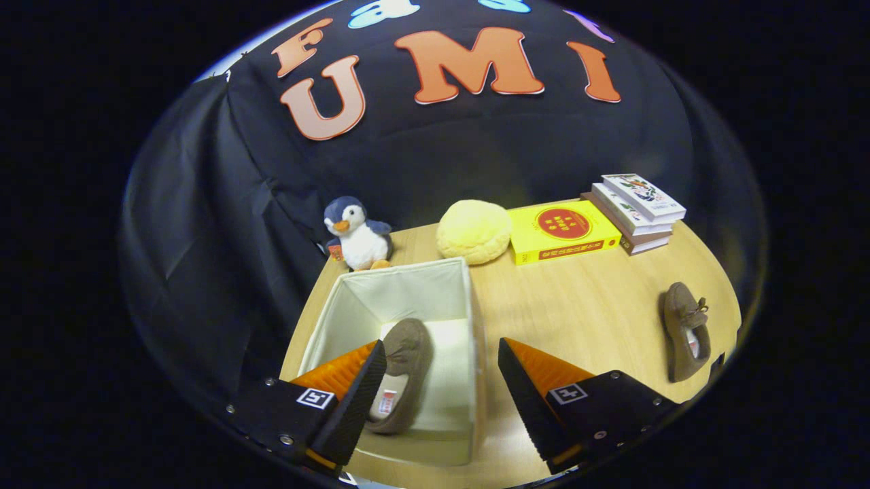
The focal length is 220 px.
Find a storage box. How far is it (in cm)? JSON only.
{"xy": [421, 291], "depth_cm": 32.3}
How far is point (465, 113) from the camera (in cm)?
48.7
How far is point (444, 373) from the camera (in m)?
0.30
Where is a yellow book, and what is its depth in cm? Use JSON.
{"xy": [560, 229], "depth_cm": 45.8}
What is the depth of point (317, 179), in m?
0.68
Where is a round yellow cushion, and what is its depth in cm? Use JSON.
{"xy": [472, 235], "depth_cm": 42.2}
